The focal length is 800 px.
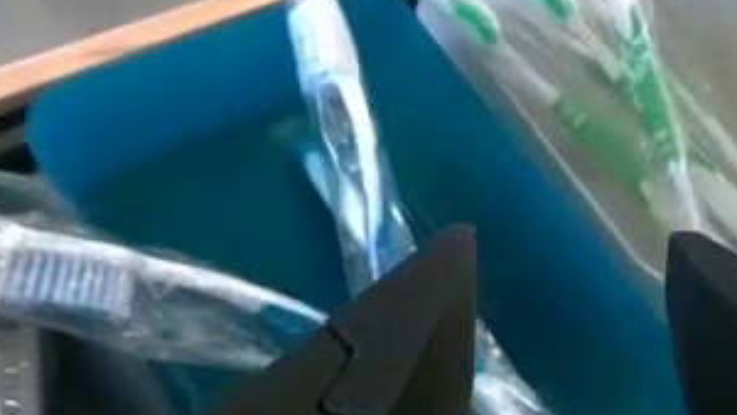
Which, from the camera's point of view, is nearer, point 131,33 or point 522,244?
point 522,244

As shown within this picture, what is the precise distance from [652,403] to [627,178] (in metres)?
0.086

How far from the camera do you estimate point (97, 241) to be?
0.649ft

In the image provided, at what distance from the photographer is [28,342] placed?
19.4cm

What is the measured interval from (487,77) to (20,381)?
168 millimetres

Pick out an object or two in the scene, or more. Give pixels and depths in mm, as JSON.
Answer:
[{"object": "blue bin", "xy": [178, 158], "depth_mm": 294}]

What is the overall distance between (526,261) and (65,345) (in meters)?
0.145

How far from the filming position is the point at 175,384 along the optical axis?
0.683 feet

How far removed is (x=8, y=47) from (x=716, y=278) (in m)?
1.361

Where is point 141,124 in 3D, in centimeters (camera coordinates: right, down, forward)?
(-7.1, -2.7, 26.6)

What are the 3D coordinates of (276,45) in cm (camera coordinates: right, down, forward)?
(-3.1, -5.6, 27.9)

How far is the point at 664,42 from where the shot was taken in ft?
0.980

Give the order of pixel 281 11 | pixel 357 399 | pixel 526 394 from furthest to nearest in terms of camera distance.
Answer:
pixel 281 11 → pixel 526 394 → pixel 357 399

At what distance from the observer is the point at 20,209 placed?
0.200 metres

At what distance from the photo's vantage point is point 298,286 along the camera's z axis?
11.38 inches

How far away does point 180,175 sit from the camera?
297 millimetres

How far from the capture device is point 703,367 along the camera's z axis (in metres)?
0.086

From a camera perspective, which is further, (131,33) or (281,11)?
(131,33)
